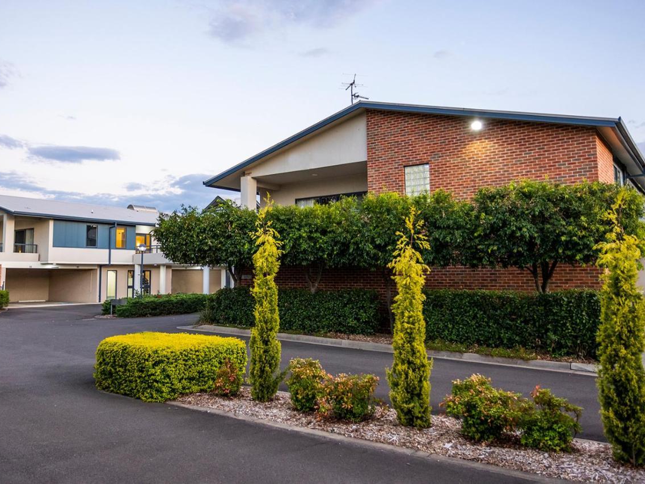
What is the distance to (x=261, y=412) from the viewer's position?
6575 millimetres

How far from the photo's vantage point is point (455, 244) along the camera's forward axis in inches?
460

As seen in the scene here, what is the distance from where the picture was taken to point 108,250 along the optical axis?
33.1 m

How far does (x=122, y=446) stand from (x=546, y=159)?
503 inches

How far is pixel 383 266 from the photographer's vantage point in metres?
13.6

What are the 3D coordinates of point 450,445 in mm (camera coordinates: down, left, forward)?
(2280, -1430, 5263)

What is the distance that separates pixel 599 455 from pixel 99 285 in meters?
34.3

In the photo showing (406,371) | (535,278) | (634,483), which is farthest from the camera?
(535,278)

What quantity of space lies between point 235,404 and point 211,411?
41cm

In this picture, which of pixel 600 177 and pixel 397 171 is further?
pixel 397 171

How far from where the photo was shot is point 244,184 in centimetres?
1938

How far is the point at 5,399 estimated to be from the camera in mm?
7332

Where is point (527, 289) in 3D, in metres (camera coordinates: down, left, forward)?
(1.32, -5.77, 13.24)

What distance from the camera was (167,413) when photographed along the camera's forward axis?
6563mm

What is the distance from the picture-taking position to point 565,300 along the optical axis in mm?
10910

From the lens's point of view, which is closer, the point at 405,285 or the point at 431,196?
the point at 405,285

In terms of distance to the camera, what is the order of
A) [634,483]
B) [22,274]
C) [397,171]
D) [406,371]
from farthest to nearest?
[22,274] → [397,171] → [406,371] → [634,483]

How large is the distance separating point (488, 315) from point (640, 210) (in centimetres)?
399

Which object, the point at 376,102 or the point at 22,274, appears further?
the point at 22,274

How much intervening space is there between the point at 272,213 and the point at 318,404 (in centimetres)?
873

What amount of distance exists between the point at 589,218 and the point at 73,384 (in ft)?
36.3

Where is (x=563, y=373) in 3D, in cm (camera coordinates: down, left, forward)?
(275, -505, 992)

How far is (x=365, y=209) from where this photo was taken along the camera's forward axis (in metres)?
13.1
